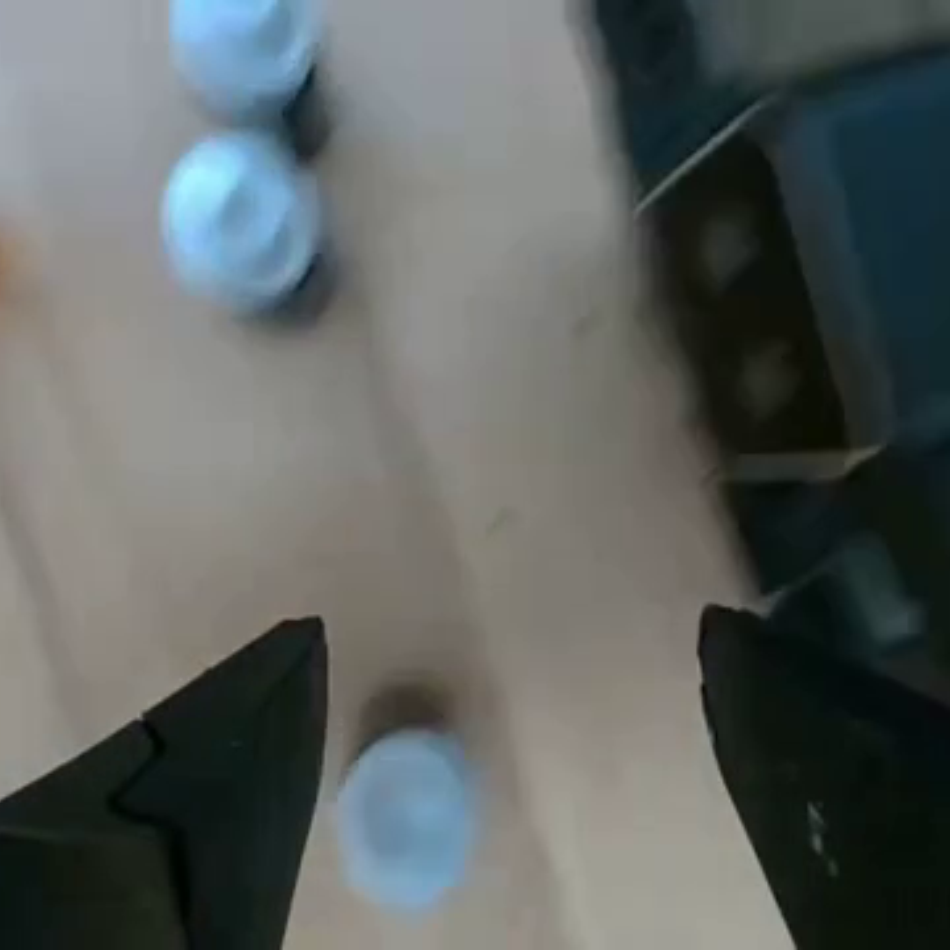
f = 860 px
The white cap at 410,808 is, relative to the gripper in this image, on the left.
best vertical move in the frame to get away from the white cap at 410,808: up
